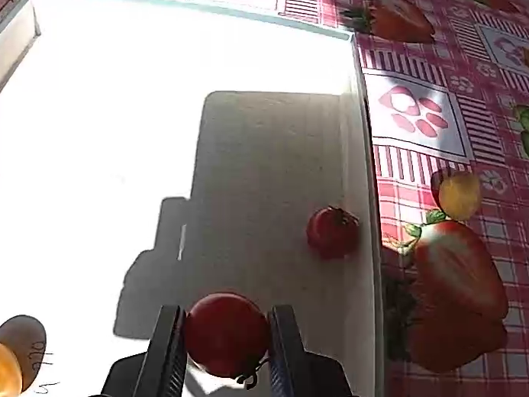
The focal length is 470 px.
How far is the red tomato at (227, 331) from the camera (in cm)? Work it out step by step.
Actual size ~ 2.2 cm
Edge pixels: (211, 376), (242, 295)
Size in pixels = sqrt((242 - 211)**2 + (376 - 295)**2) = 87 px
Distance = focal length * actual size / size in pixels = 470 * 2.2 / 87 = 11.9 cm
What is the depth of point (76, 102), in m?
0.249
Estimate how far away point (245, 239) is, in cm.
20.8
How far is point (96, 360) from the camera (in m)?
0.167
